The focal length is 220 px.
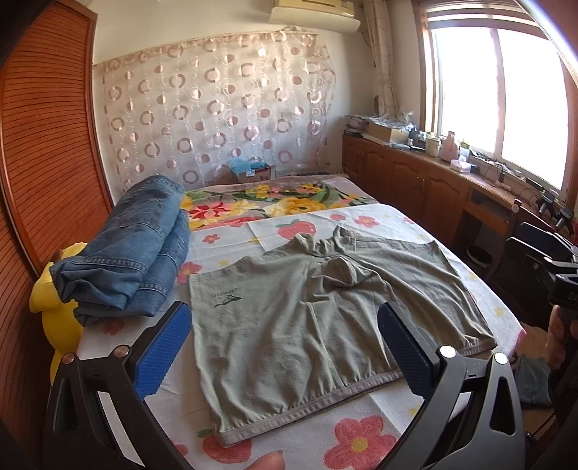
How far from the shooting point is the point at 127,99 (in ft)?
4.428

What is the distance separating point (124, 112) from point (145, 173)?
67.0 cm

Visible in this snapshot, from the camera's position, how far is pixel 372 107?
203.2cm

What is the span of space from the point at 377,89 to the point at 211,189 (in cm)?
197.0

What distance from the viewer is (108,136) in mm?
1471

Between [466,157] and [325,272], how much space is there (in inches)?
65.14

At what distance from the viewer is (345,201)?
3.991 ft

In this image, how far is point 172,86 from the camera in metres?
1.446

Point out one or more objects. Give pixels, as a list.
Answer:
- yellow plush toy [54, 318]
- bright window [506, 90]

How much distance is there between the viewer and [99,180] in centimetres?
88.7

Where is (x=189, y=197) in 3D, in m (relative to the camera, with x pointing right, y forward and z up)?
(-0.593, 1.310, 0.300)

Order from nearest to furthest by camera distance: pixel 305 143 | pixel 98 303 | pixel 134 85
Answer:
pixel 98 303 < pixel 134 85 < pixel 305 143

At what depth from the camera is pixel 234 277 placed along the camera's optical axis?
13.20 inches

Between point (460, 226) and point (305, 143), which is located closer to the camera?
point (460, 226)

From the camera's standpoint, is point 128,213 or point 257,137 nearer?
point 128,213

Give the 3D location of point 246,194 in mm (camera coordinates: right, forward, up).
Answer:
(-220, 1321, 304)

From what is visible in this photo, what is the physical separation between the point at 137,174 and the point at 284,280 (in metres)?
2.188

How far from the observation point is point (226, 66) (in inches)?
58.80
